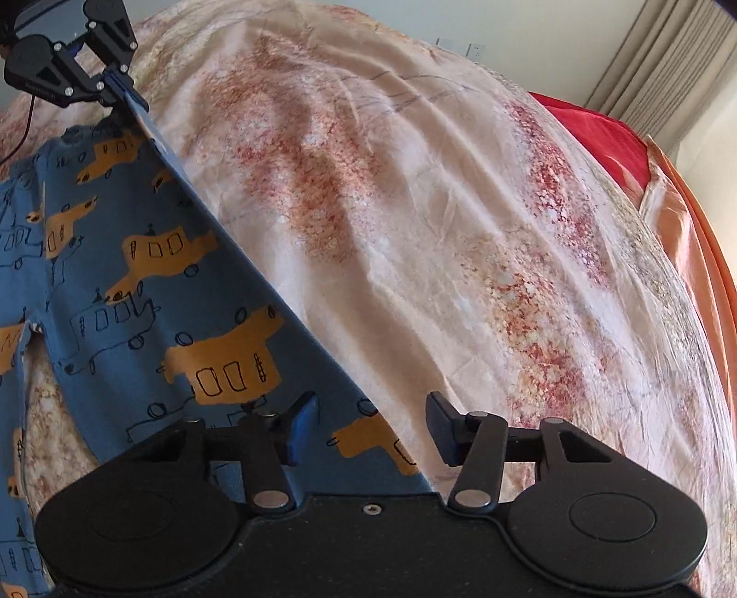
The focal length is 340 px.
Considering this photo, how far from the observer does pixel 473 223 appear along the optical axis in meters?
0.250

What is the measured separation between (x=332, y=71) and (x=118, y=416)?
0.330m

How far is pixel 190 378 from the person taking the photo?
17.0 centimetres

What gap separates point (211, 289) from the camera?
0.193m

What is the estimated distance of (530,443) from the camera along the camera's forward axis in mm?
82

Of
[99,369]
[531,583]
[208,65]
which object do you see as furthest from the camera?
[208,65]

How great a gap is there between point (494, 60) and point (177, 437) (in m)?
1.939

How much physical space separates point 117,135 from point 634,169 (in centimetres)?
98.4

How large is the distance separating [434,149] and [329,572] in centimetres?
29.8

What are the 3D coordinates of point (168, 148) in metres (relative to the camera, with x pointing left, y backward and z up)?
(0.170, -0.224, 0.141)

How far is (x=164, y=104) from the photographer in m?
0.241

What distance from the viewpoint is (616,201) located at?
40.1 cm

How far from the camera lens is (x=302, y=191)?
23.4 cm

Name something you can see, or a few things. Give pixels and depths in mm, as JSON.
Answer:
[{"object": "pants", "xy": [137, 299], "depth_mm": 181}]

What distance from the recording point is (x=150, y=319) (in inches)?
6.99

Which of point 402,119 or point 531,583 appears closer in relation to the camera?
point 531,583

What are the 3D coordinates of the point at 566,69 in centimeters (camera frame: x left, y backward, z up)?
(-113.6, -138.6, 146.6)
